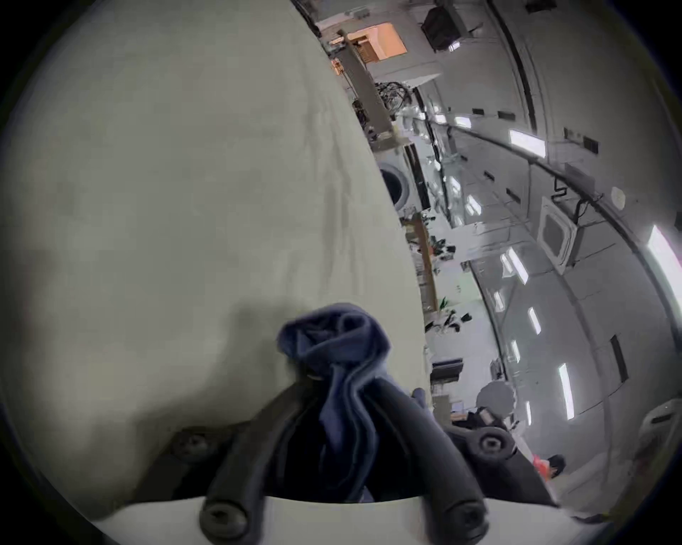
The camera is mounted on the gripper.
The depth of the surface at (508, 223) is 5.5 m.
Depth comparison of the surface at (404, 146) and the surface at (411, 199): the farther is the surface at (411, 199).
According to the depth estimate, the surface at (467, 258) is 6.6 m from the camera.
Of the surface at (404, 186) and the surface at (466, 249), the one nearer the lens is the surface at (404, 186).
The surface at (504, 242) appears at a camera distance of 5.8 m.
